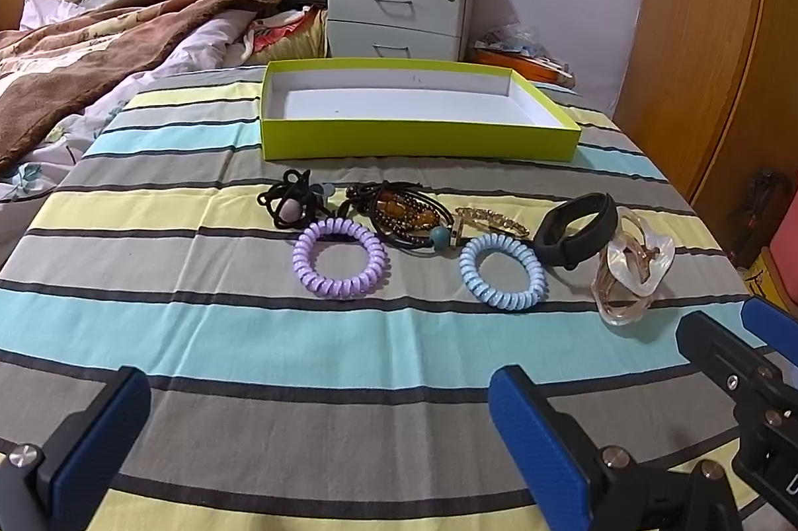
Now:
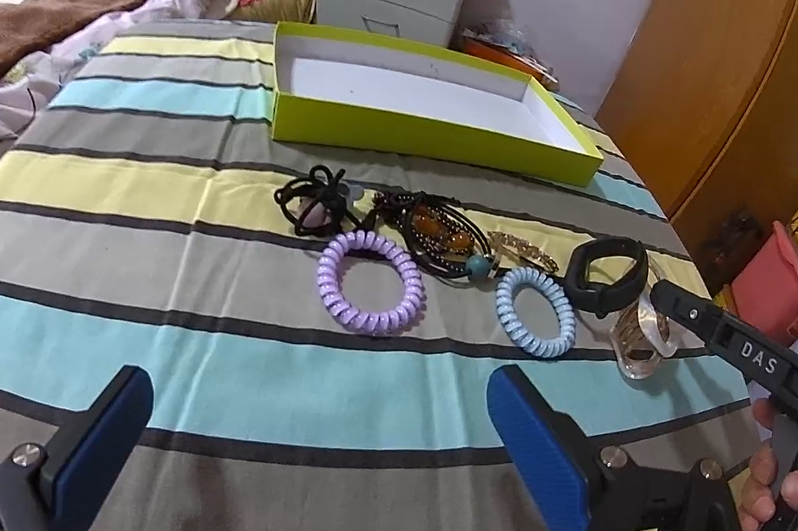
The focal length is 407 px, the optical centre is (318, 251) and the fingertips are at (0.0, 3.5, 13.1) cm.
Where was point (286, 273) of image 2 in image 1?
[269, 258]
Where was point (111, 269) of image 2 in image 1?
[132, 268]
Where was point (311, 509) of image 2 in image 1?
[276, 437]
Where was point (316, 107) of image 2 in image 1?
[296, 126]
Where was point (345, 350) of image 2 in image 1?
[315, 312]
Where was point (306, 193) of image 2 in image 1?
[283, 194]
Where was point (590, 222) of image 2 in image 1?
[570, 191]
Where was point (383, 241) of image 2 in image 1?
[350, 224]
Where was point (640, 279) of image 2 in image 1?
[604, 226]
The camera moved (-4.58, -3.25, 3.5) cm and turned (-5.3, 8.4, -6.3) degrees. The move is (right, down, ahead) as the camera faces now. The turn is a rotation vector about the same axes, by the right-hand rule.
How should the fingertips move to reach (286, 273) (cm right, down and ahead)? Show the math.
Same point in image 1: (269, 258)
Lens distortion: small
Without the rotation = (269, 258) rotated by (5.3, -8.4, 6.3) degrees = (208, 211)
Shift in x = 208 − 286 = -78 px
Pixels from centre = 208 − 318 = -110 px
Depth = (focal length × move right − pixels from centre × move ahead) / shift = (407 × (-4.58) − (-110) × 3.5) / (-78) = (-1864.06 − (-385)) / (-78) = -1479.06 / (-78) = 19.0 cm
Right of the camera = (x − centre x) × depth / focal length = (286 − 318) × 19.0 / 407 = -1.5 cm
Down from the camera = (y − centre y) × depth / focal length = (273 − 251) × 19.0 / 407 = 1.0 cm
From the fingertips = (right, down, depth) − fingertips = (-1.5, 1.0, 19.0) − (0.0, 3.5, 13.1) = (-1.5, -2.5, 5.9) cm
Between the fingers? no
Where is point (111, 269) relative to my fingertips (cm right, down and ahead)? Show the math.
Same point in image 1: (132, 268)
Lens distortion: large, but it mostly cancels out here
Without the rotation = (132, 268) rotated by (5.3, -8.4, 6.3) degrees = (55, 204)
Shift in y = 204 − 269 = -65 px
Pixels from centre = 204 − 251 = -47 px
Depth = (focal length × move down − pixels from centre × move ahead) / shift = (407 × (-3.25) − (-47) × 3.5) / (-65) = (-1322.75 − (-164.5)) / (-65) = -1158.25 / (-65) = 17.8 cm
Right of the camera ≈ -10.0 cm
Down from the camera ≈ 0.8 cm
From the fingertips = (right, down, depth) − fingertips = (-10.0, 0.8, 17.8) − (0.0, 3.5, 13.1) = (-10.0, -2.7, 4.7) cm
Between the fingers? no
